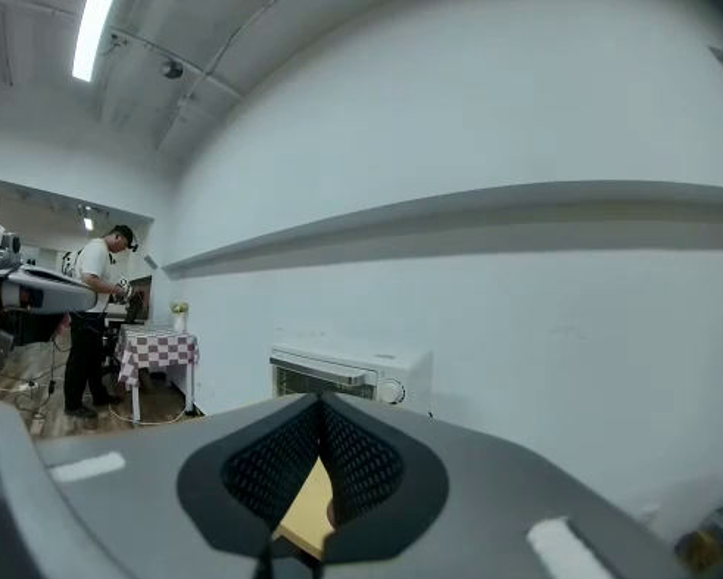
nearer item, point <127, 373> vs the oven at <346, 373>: The oven at <346, 373>
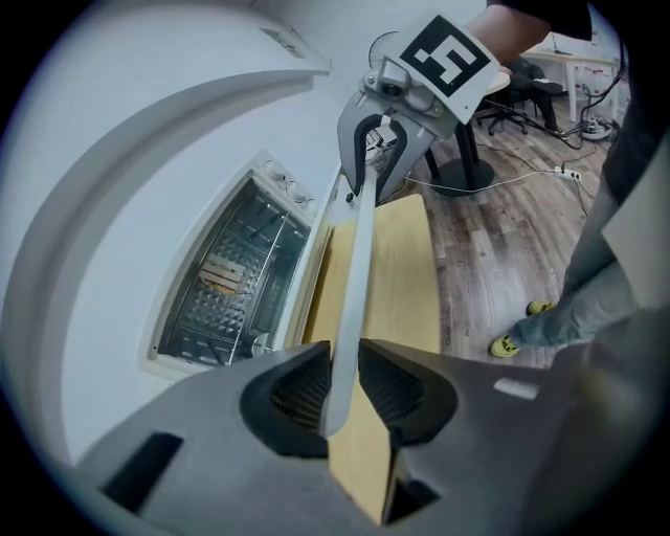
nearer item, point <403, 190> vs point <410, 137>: Point <410, 137>
